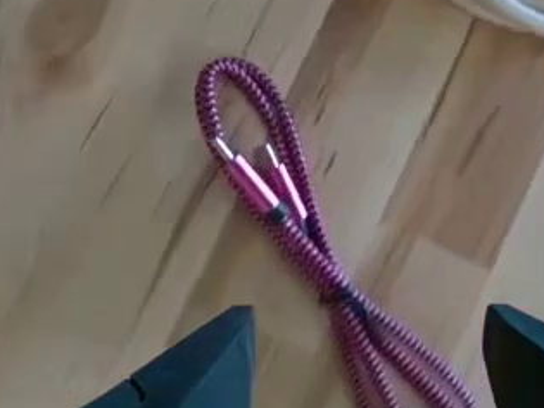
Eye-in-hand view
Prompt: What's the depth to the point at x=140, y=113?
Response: The depth is 17.2 centimetres.

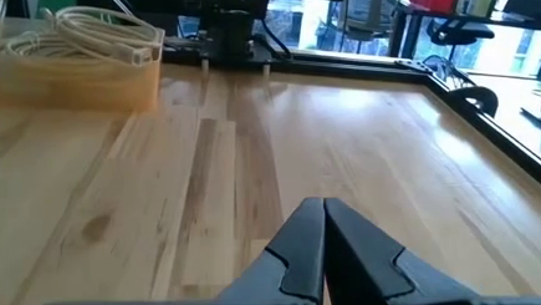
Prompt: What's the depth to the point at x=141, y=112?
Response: The depth is 52.9 centimetres.

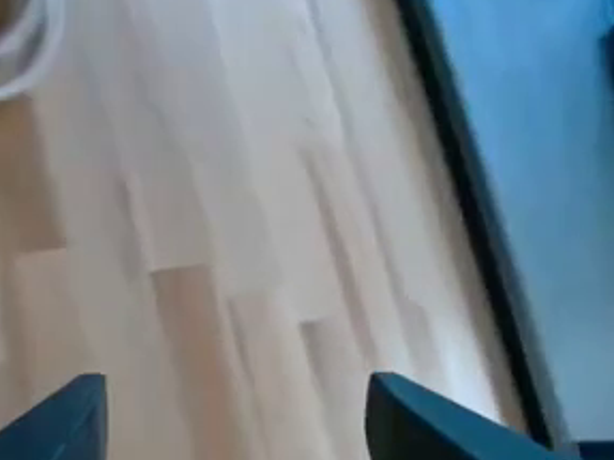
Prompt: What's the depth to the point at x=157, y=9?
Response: The depth is 42.5 centimetres.

